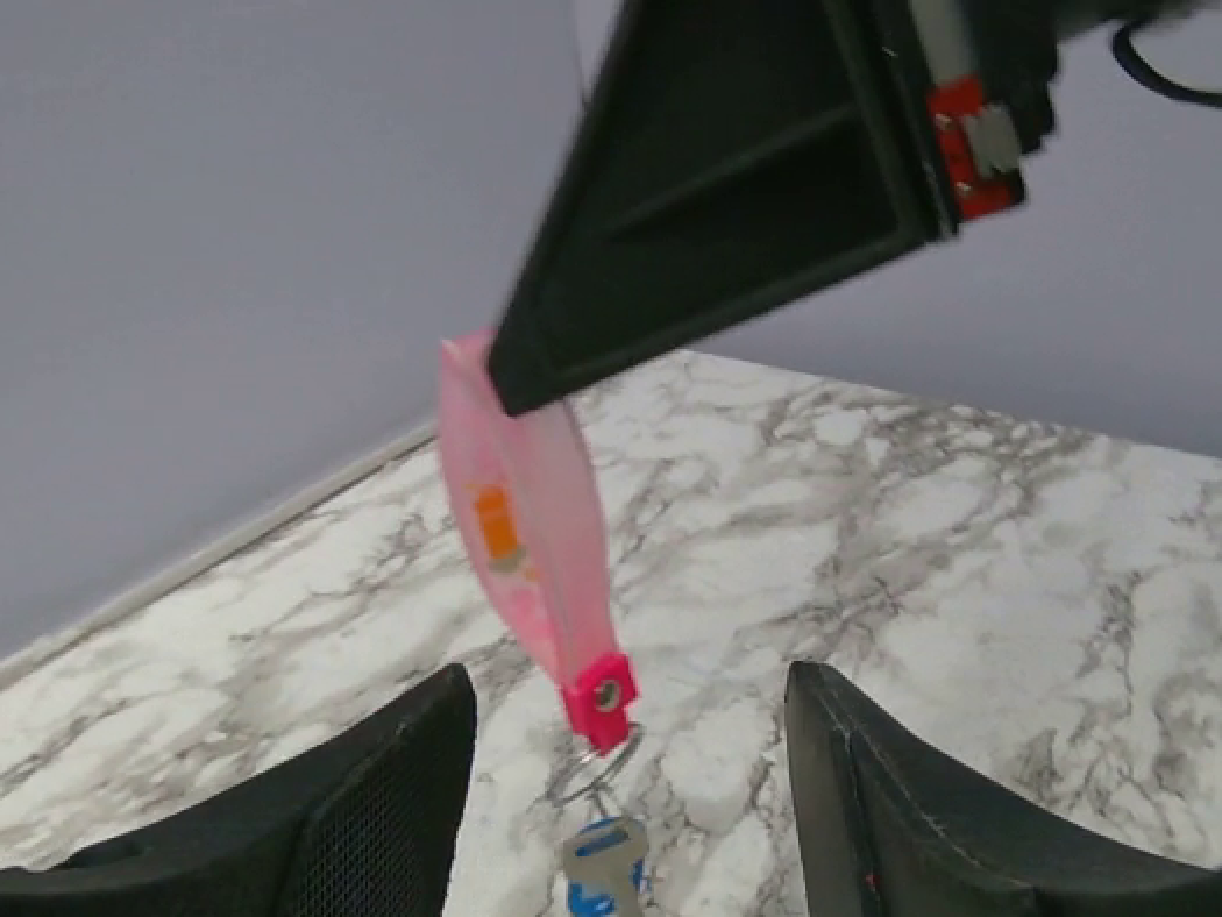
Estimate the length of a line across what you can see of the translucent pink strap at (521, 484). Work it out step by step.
True size ≈ 9.0 cm
Opposite edges: (481, 334), (591, 748)
Apparent size = sqrt((591 - 481)^2 + (748 - 334)^2) = 428 px
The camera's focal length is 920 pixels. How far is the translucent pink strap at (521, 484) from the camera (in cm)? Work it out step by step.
Depth = focal length * true size / apparent size = 920 * 9.0 / 428 = 19.3 cm
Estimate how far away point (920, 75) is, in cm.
13.3
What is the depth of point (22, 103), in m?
0.471
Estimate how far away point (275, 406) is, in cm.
64.6
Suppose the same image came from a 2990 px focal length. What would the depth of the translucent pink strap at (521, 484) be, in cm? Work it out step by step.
Depth = focal length * true size / apparent size = 2990 * 9.0 / 428 = 62.9 cm
